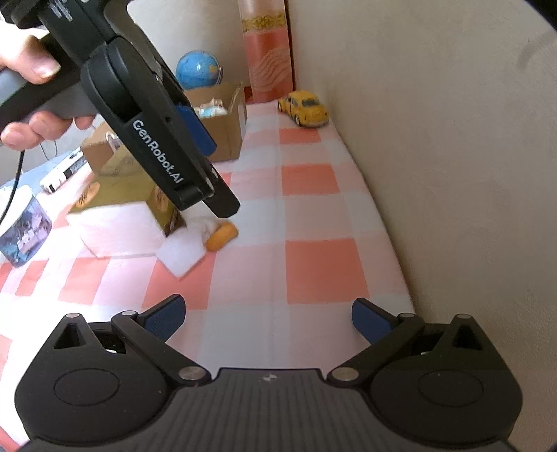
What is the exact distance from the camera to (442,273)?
0.427 ft

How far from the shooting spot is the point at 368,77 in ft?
0.652

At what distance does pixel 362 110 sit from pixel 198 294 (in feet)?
0.760

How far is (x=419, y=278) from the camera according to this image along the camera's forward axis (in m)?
0.158

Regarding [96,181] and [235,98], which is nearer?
[96,181]

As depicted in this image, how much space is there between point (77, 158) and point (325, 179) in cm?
46.5

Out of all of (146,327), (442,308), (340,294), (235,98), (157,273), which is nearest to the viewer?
(146,327)

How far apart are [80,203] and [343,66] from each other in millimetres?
321

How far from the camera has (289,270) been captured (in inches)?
7.23

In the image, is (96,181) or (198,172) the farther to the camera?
(96,181)

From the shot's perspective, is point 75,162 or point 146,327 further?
point 75,162

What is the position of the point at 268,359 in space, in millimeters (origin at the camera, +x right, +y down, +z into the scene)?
(-2, 71, 141)

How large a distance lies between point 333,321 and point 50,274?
0.289 metres

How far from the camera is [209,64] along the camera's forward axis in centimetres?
87.3

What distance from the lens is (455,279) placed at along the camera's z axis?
11.7 cm

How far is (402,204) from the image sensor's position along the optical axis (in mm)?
179

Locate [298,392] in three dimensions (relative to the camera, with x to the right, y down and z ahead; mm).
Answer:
(6, 34, 50)

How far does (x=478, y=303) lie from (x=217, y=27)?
1.310 m

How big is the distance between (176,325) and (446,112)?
0.180m

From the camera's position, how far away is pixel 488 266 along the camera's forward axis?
0.290 ft

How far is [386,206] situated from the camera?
0.208 m

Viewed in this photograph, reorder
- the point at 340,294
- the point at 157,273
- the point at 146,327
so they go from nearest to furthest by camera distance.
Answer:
1. the point at 146,327
2. the point at 340,294
3. the point at 157,273

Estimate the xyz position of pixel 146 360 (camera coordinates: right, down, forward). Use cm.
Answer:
(-3.6, 3.5, 6.2)
